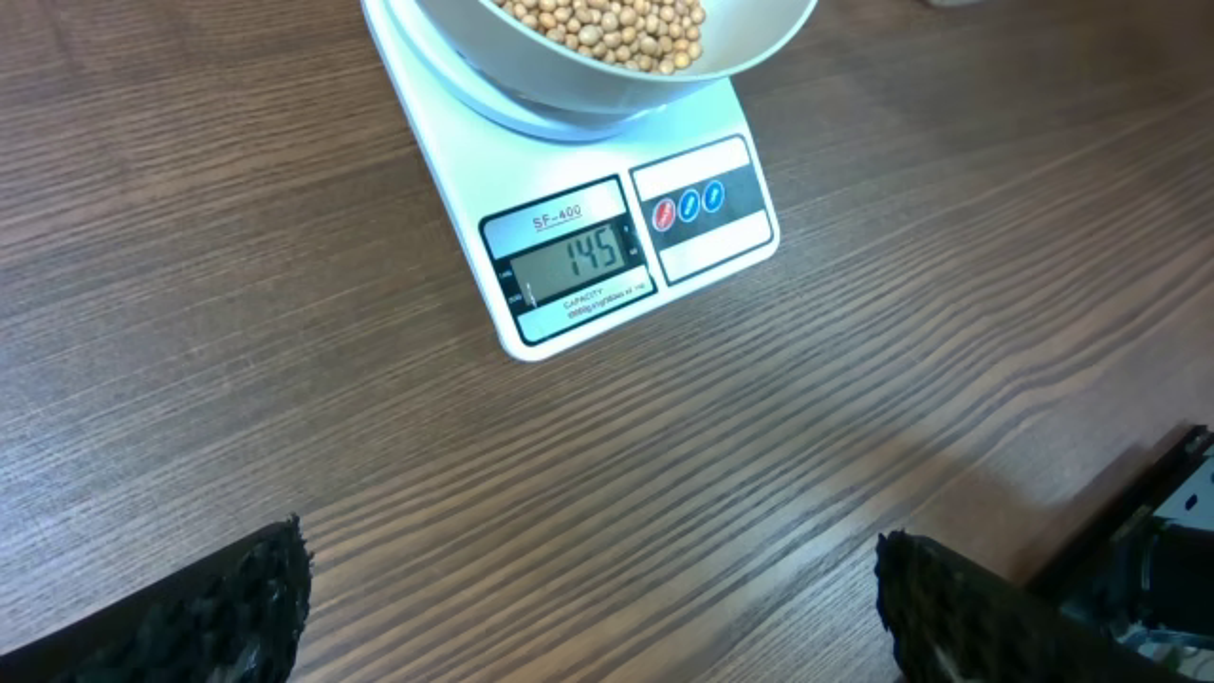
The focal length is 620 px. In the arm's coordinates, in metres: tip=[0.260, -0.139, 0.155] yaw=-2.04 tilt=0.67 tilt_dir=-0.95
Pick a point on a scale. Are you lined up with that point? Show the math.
Scale: at (613, 211)
Spot straight below the gripper: (460, 473)
Gap right in the image ≈ 0.058 m
Gap up in the image ≈ 0.112 m
Image right, in the arm's axes = (cos(yaw), sin(yaw)) = (cos(-2.04), sin(-2.04)) = (-0.452, -0.892)
Image up, in the arm's axes = (-sin(yaw), cos(yaw)) = (0.892, -0.452)
Move = gap right × image right + gap up × image up = 0.058 × (-0.452, -0.892) + 0.112 × (0.892, -0.452) = (0.074, -0.102) m
New position = tip + move = (0.260, -0.139) + (0.074, -0.102) = (0.334, -0.241) m
Distance to move = √(0.074² + (-0.102)²) = 0.126 m
Lined up (within 0.02 m)? 0.126 ≥ 0.02, so no
